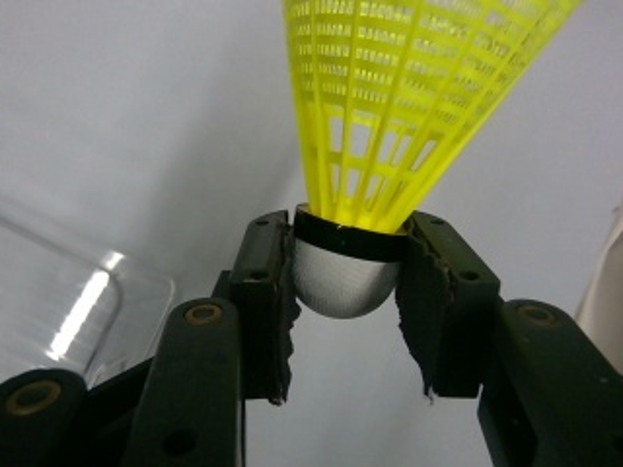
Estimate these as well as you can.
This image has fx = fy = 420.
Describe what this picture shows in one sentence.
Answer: A black two-fingered gripper grips a yellow shuttlecock by its rounded base above a pale surface, with a clear plastic container off to the left.
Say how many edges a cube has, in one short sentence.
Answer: A cube has 12 edges.
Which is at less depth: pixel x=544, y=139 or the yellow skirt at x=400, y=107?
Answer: yellow skirt at x=400, y=107
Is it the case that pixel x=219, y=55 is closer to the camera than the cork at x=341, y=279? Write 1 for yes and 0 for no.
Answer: 0
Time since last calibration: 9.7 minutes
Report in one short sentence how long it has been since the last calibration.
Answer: It has been 9.7 minutes since the last calibration.
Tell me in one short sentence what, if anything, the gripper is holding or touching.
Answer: The gripper is holding a yellow shuttlecock by its base.
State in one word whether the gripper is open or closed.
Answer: Closed
